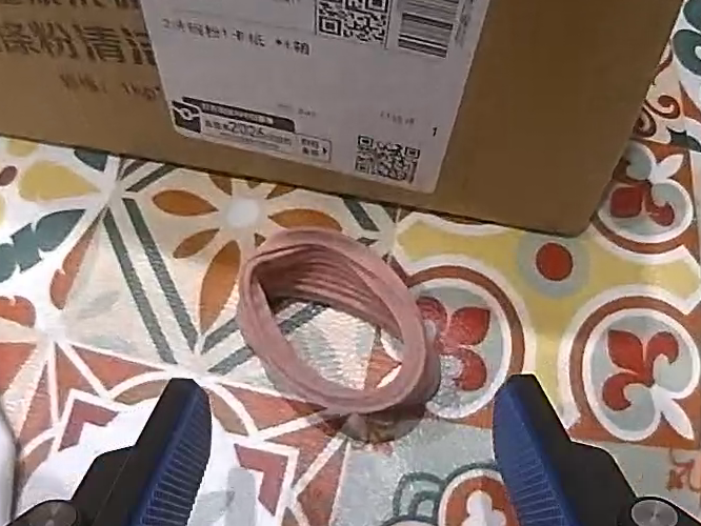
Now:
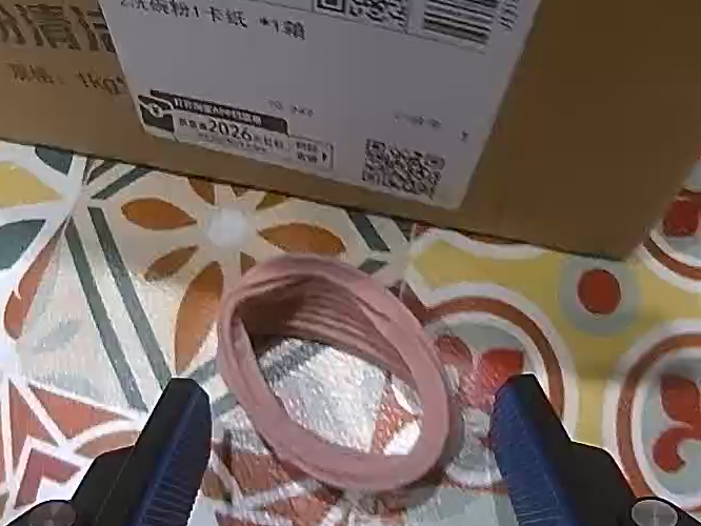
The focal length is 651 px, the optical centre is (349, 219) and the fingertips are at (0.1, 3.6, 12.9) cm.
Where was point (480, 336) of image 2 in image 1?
[453, 297]
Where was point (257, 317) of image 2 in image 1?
[271, 280]
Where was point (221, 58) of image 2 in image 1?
[242, 70]
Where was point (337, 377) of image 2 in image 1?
[336, 332]
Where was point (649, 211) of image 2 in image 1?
[593, 196]
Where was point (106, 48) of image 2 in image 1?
[149, 62]
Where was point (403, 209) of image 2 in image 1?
[389, 195]
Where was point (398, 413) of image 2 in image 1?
[386, 361]
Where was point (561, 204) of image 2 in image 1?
[514, 189]
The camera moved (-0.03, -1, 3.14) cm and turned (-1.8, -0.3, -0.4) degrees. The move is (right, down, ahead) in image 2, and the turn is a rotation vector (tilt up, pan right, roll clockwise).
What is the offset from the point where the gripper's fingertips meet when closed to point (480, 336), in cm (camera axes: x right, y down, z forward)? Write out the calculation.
In image 1: (453, 297)
Lens distortion: small
Corrected for the turn = (453, 297) rotated by (1.8, 0.3, 0.4) degrees = (456, 277)
Disparity in y = 277 - 336 = -59 px
Pixels from centre = 277 - 219 = 58 px
Depth = (focal length · move down - pixels from centre · move ahead) / disparity = (651 · (-1) - 58 · 3.14) / (-59) = (-651 - 182.12) / (-59) = -833.12 / (-59) = 14.1 cm
Right of the camera = (x - centre x) · depth / focal length = (480 - 349) · 14.1 / 651 = 2.8 cm
Down from the camera = (y - centre y) · depth / focal length = (336 - 219) · 14.1 / 651 = 2.5 cm
From the fingertips = (right, down, depth) - fingertips = (2.8, 2.5, 14.1) - (0.1, 3.6, 12.9) = (2.7, -1.1, 1.2) cm
Is that point where the fingertips would close? maybe
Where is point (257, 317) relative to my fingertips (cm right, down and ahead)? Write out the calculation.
In image 1: (271, 280)
Lens distortion: small
Corrected for the turn = (271, 280) rotated by (1.8, 0.3, 0.4) degrees = (274, 259)
Disparity in y = 259 - 317 = -58 px
Pixels from centre = 259 - 219 = 40 px
Depth = (focal length · move down - pixels from centre · move ahead) / disparity = (651 · (-1) - 40 · 3.14) / (-58) = (-651 - 125.6) / (-58) = -776.6 / (-58) = 13.4 cm
Right of the camera = (x - centre x) · depth / focal length = (257 - 349) · 13.4 / 651 = -1.9 cm
Down from the camera = (y - centre y) · depth / focal length = (317 - 219) · 13.4 / 651 = 2.0 cm
From the fingertips = (right, down, depth) - fingertips = (-1.9, 2.0, 13.4) - (0.1, 3.6, 12.9) = (-2.0, -1.6, 0.5) cm
Is that point where the fingertips would close? maybe
